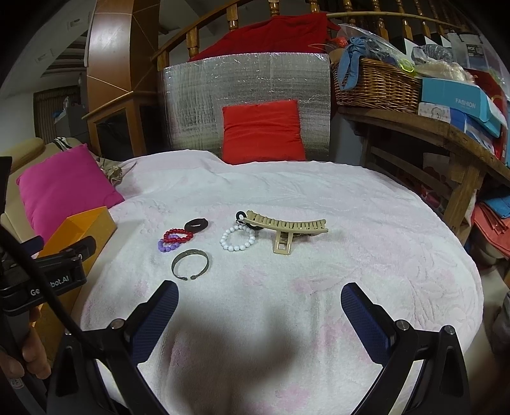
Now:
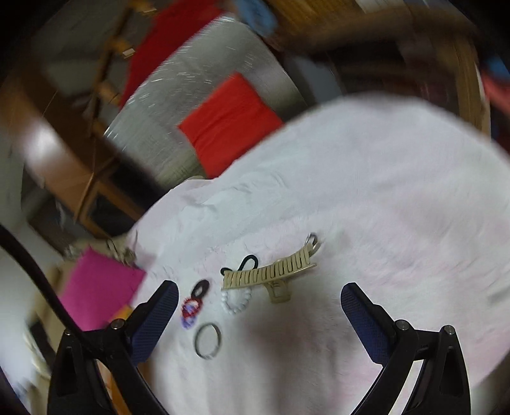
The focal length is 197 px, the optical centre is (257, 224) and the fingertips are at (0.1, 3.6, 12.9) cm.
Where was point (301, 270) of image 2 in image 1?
[316, 230]
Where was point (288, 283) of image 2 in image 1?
[292, 244]
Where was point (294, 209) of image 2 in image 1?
[308, 206]
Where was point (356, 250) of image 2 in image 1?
[348, 244]
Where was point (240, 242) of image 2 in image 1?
[255, 206]
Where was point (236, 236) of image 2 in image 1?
[251, 202]
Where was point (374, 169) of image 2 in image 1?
[371, 211]
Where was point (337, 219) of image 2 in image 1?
[339, 223]
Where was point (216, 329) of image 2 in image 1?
[206, 258]
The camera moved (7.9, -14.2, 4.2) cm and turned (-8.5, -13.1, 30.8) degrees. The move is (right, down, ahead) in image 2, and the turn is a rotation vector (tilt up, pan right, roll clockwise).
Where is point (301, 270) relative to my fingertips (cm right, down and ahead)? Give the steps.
Same point in image 1: (316, 230)
Lens distortion: small
Corrected for the turn = (316, 230) rotated by (8.5, 13.1, -30.8) degrees = (355, 153)
Disparity in y = 153 - 270 = -117 px
Pixels from centre = 153 - 224 = -71 px
Depth = (focal length * move down - pixels from centre * move ahead) / disparity = (197 * (-14.2) - (-71) * 4.2) / (-117) = (-2797.4 - (-298.2)) / (-117) = -2499.2 / (-117) = 21.4 cm
Right of the camera ~ 4.9 cm
Down from the camera ~ 5.2 cm
Offset = (right, down, depth) - fingertips = (4.9, 5.2, 21.4) - (0.1, 3.6, 12.9) = (4.8, 1.6, 8.5) cm
Between the fingers? no
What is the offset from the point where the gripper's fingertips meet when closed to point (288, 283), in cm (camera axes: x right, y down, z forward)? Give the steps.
Same point in image 1: (292, 244)
Lens distortion: small
Corrected for the turn = (292, 244) rotated by (8.5, 13.1, -30.8) degrees = (337, 182)
Disparity in y = 182 - 283 = -101 px
Pixels from centre = 182 - 224 = -42 px
Depth = (focal length * move down - pixels from centre * move ahead) / disparity = (197 * (-14.2) - (-42) * 4.2) / (-101) = (-2797.4 - (-176.4)) / (-101) = -2621 / (-101) = 26.0 cm
Right of the camera ~ 4.3 cm
Down from the camera ~ 8.1 cm
Offset = (right, down, depth) - fingertips = (4.3, 8.1, 26.0) - (0.1, 3.6, 12.9) = (4.2, 4.5, 13.1) cm
Between the fingers? no
